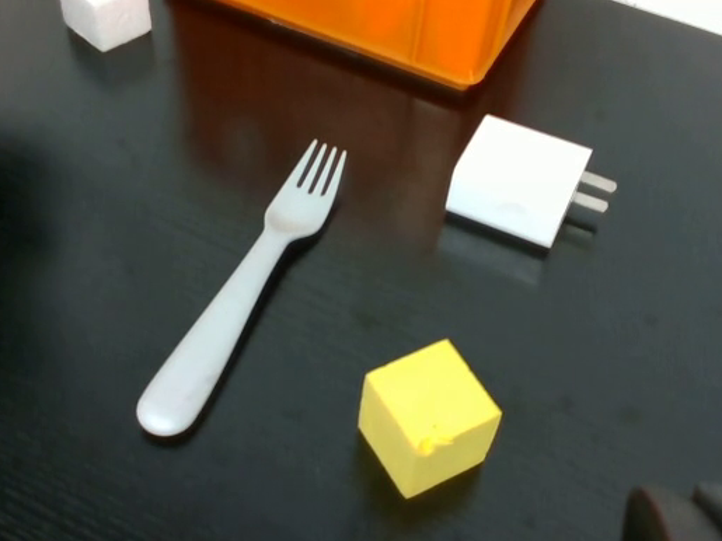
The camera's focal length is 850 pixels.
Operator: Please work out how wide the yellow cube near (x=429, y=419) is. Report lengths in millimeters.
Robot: 46
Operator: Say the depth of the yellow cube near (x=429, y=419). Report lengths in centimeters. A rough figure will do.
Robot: 29
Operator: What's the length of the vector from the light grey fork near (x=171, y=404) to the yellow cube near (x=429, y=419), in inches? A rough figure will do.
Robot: 4
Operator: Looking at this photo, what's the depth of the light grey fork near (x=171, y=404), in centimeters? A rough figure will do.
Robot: 32
